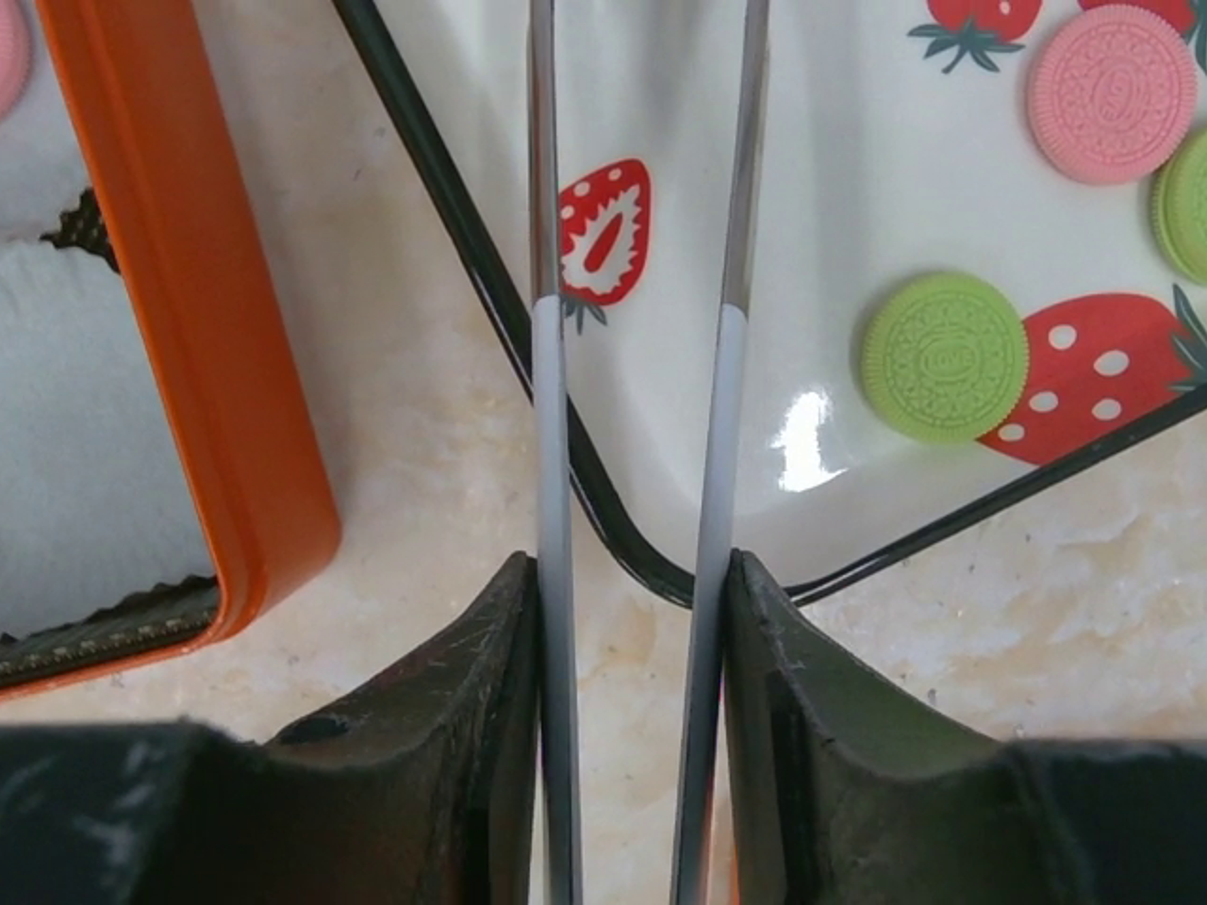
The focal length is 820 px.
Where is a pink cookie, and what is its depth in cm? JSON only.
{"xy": [1113, 83], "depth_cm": 21.1}
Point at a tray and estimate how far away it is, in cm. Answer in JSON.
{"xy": [913, 189], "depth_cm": 21.4}
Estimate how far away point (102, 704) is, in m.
0.217
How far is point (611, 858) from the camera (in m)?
0.232
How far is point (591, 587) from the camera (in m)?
0.223
